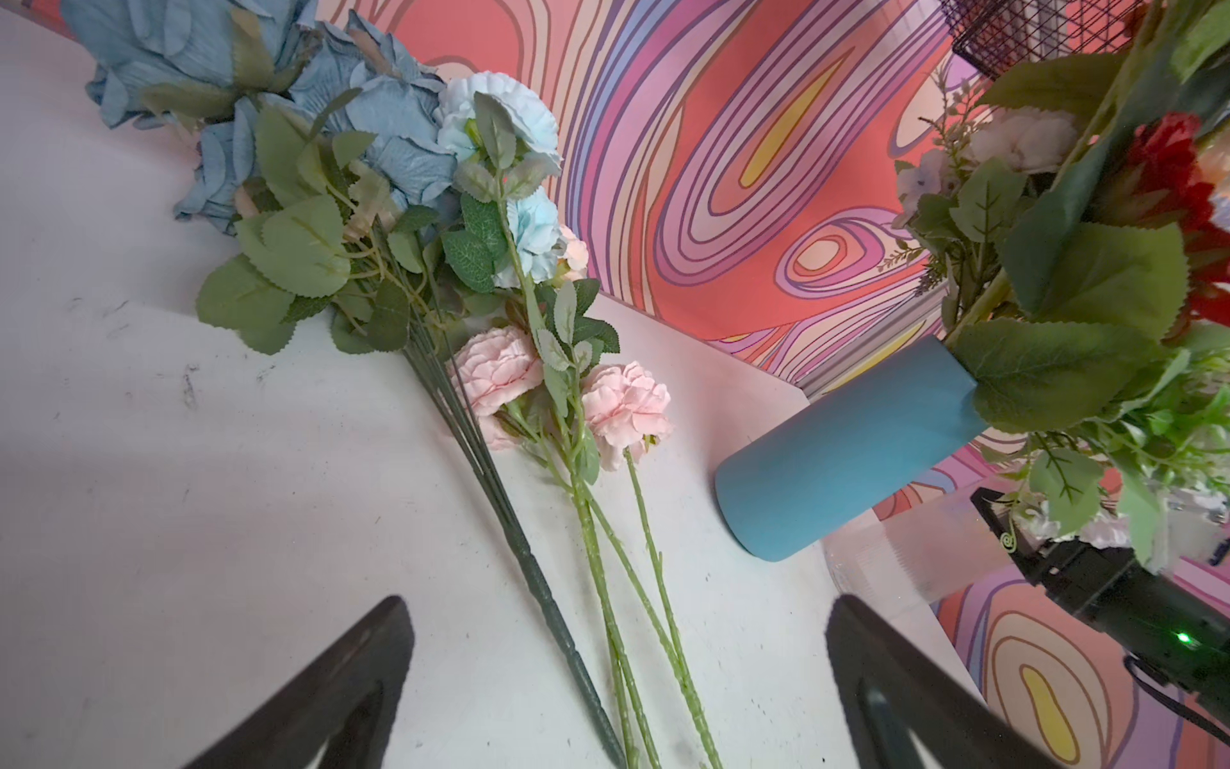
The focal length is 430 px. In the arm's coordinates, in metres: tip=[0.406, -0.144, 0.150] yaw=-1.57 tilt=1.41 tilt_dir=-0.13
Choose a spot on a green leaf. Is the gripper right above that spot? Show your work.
Green leaf: pixel (241, 300)
Where the gripper would land: (381, 761)
Offset right in the picture ≈ -0.129 m
Offset up in the picture ≈ 0.125 m
Picture right, in the arm's axes = (cos(yaw), sin(yaw)) = (cos(-1.57), sin(-1.57)) = (0.001, -1.000)
Picture up, in the arm's axes = (-sin(yaw), cos(yaw)) = (1.000, 0.001)
Move = offset right × picture right + offset up × picture up = -0.129 × (0.001, -1.000) + 0.125 × (1.000, 0.001) = (0.125, 0.129) m
New position = tip + move = (0.406, -0.144) + (0.125, 0.129) = (0.531, -0.015) m
Length of the move = √(0.125² + 0.129²) = 0.180 m
Lined up (within 0.02 m)? 0.180 ≥ 0.02, so no
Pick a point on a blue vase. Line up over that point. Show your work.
Blue vase: pixel (835, 460)
Where the gripper would land: (381, 761)
Offset right in the picture ≈ 0.230 m
Offset up in the picture ≈ 0.178 m
Picture right, in the arm's axes = (cos(yaw), sin(yaw)) = (cos(-1.57), sin(-1.57)) = (0.001, -1.000)
Picture up, in the arm's axes = (-sin(yaw), cos(yaw)) = (1.000, 0.001)
Move = offset right × picture right + offset up × picture up = 0.230 × (0.001, -1.000) + 0.178 × (1.000, 0.001) = (0.178, -0.230) m
New position = tip + move = (0.406, -0.144) + (0.178, -0.230) = (0.584, -0.374) m
Length of the move = √(0.178² + (-0.230)²) = 0.291 m
Lined up to begin with (within 0.02 m)? 0.291 ≥ 0.02, so no
